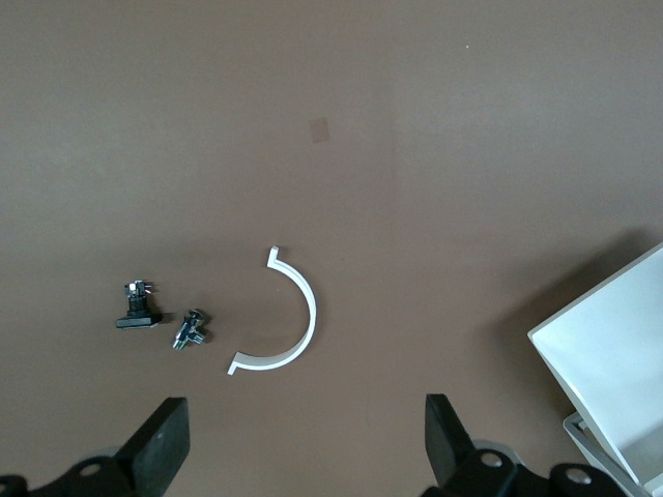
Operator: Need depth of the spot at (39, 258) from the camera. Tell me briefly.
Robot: The range from the camera to the spot at (39, 258) is 55.6 centimetres.
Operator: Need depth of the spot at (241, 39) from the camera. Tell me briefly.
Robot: The range from the camera to the spot at (241, 39) is 50.2 centimetres.
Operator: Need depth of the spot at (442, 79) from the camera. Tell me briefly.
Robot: The range from the camera to the spot at (442, 79) is 51.4 centimetres.
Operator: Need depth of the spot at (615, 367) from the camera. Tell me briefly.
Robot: The range from the camera to the spot at (615, 367) is 55.2 centimetres.
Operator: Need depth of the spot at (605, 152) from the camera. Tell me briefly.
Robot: The range from the camera to the spot at (605, 152) is 53.4 centimetres.
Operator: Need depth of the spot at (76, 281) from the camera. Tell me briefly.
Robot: The range from the camera to the spot at (76, 281) is 56.4 centimetres.
